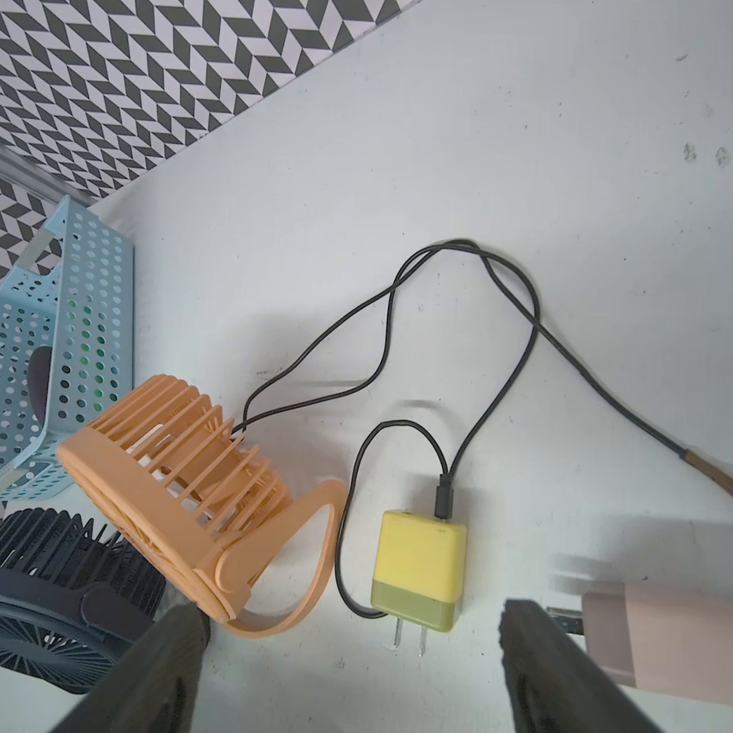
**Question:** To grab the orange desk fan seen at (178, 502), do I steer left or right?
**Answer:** Left

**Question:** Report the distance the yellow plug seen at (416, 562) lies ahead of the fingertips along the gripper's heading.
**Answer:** About 0.072 m

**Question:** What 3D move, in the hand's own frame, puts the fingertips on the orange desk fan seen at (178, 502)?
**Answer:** Left by 0.068 m; down by 0.040 m; forward by 0.079 m

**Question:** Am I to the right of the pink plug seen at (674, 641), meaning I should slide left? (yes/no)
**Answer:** No

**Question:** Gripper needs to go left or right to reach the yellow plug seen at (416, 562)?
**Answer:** Right

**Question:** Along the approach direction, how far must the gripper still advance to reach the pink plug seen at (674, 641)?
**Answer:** About 0.025 m

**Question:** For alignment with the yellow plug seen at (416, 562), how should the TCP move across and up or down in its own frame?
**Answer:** Right by 0.040 m; down by 0.066 m

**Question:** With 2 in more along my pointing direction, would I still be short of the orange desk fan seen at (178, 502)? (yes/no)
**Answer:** Yes

